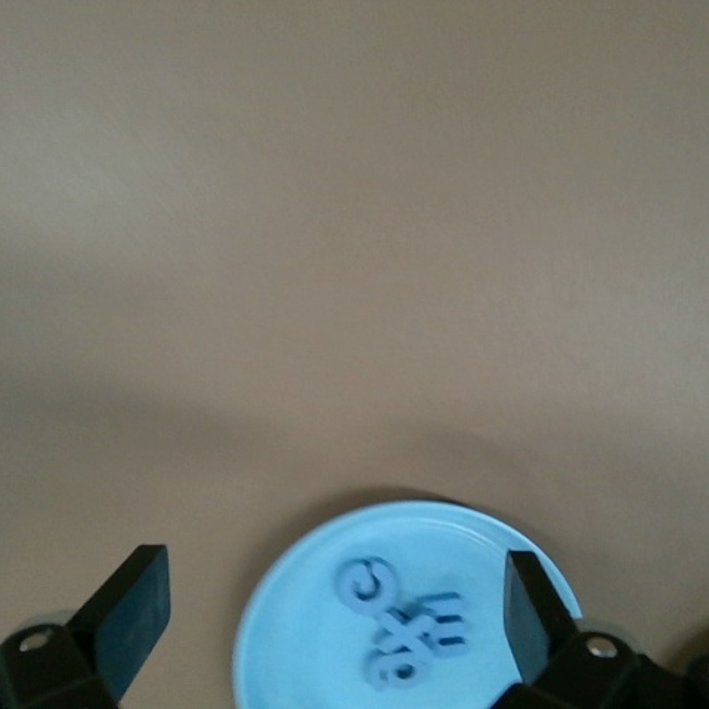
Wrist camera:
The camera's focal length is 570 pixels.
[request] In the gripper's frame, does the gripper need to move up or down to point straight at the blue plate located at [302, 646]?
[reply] down
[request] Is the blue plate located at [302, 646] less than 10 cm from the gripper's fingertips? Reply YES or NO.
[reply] NO
